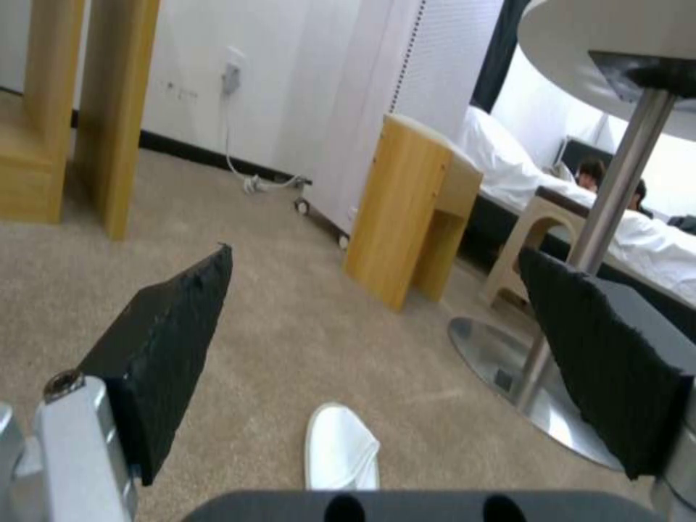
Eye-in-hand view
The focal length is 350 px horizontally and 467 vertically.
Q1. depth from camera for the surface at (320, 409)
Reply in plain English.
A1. Somewhere near 55.6 cm.

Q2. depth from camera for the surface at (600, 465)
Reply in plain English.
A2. Somewhere near 83.3 cm.

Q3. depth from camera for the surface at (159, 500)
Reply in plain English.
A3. Somewhere near 37.2 cm.

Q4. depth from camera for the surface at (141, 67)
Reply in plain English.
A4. Somewhere near 66.3 cm.

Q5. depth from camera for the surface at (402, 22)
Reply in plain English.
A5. Somewhere near 119.7 cm.

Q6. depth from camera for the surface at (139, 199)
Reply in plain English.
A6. Somewhere near 94.8 cm.

